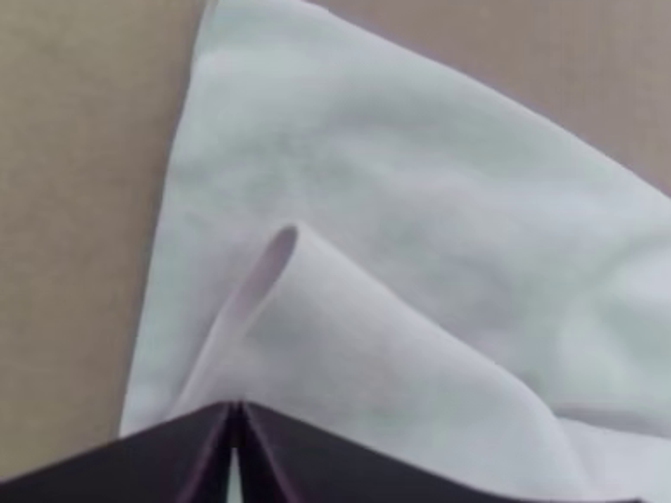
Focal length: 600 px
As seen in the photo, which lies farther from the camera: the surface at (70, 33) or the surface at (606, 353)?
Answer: Probably the surface at (606, 353).
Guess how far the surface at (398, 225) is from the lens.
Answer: Somewhere near 14.3 cm.
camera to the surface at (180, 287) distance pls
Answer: The surface at (180, 287) sits about 12.8 cm away.
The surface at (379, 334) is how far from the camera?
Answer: Around 12.4 cm.
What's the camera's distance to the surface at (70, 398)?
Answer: Looks like 12.1 cm.
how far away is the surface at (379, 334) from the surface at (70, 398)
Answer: Just about 7.0 cm.
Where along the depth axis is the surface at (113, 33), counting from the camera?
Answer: Somewhere near 12.2 cm.
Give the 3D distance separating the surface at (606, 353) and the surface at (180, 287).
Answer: My estimate is 12.2 cm.
